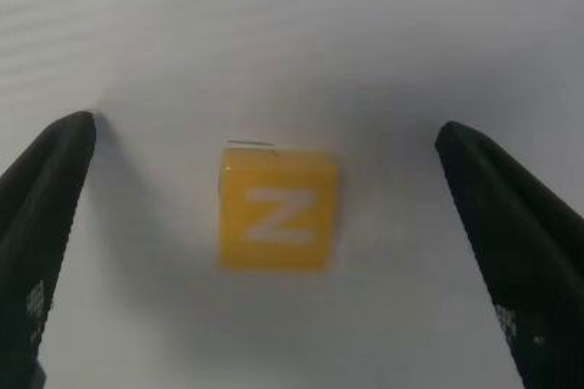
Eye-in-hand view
1. How wide does the hand have to open to take the block at [279, 184]?
0.029 metres.
